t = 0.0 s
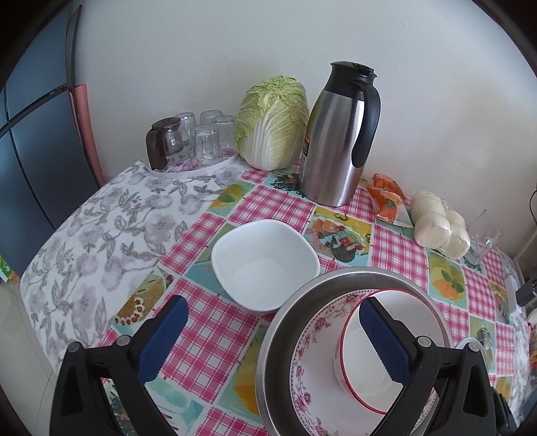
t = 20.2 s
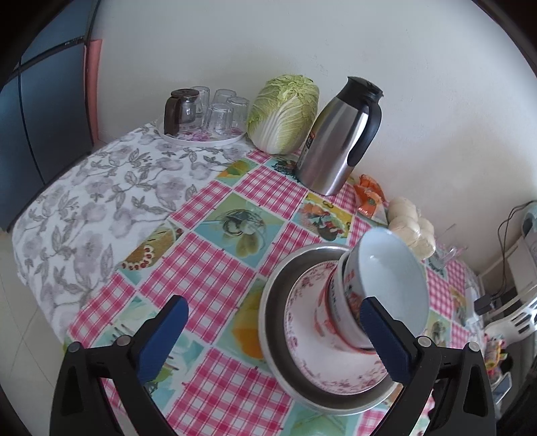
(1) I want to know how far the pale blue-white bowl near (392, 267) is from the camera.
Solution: 192 mm
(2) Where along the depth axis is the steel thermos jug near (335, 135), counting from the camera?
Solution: 361 mm
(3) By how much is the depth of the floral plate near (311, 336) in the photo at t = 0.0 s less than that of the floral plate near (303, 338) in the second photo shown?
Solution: 40 mm
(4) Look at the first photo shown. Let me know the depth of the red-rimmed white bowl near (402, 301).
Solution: 160 mm
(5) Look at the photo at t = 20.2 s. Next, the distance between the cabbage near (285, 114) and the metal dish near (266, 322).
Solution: 395 mm
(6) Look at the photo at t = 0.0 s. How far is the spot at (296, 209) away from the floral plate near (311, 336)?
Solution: 243 mm
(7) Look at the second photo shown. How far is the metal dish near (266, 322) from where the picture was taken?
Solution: 200 mm
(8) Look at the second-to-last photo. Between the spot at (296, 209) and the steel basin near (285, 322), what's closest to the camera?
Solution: the steel basin near (285, 322)
